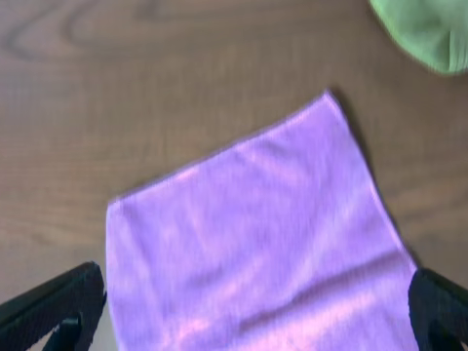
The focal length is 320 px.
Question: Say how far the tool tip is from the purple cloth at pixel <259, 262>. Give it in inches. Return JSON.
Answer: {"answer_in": 7.9}

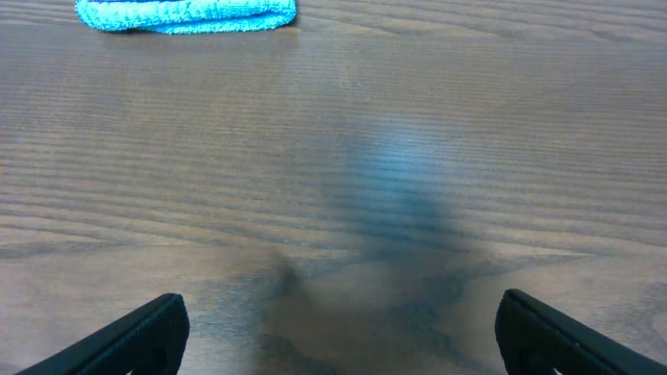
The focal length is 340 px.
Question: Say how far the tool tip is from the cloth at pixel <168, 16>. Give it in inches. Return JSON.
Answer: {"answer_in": 10.2}

